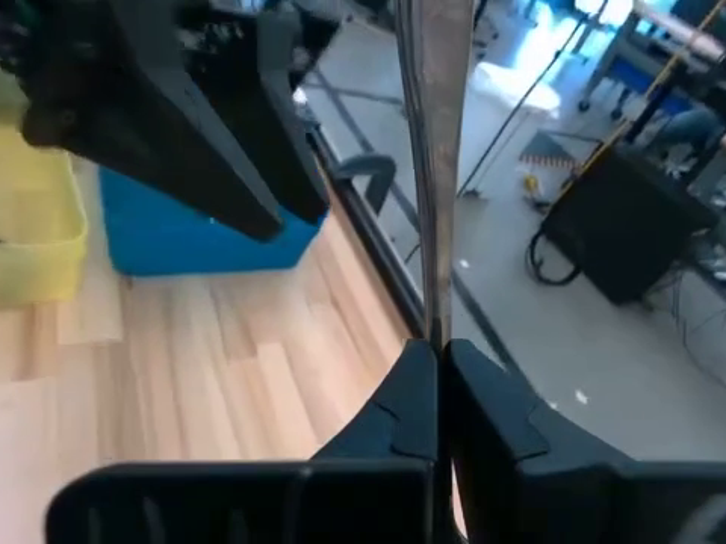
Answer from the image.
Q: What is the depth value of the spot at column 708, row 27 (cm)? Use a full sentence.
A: The distance from the camera to the spot at column 708, row 27 is 211.3 centimetres.
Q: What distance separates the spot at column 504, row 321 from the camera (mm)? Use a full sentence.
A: The distance between the lens and the spot at column 504, row 321 is 1926 millimetres.
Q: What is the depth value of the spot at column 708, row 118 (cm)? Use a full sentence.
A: The range from the camera to the spot at column 708, row 118 is 236.6 centimetres.
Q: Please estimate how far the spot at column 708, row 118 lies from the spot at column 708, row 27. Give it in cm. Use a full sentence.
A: Measured in 3D, the distance from the spot at column 708, row 118 to the spot at column 708, row 27 is 45.8 centimetres.
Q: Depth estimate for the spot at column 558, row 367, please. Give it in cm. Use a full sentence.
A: The spot at column 558, row 367 is at a depth of 183.7 centimetres.
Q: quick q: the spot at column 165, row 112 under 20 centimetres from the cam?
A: Yes
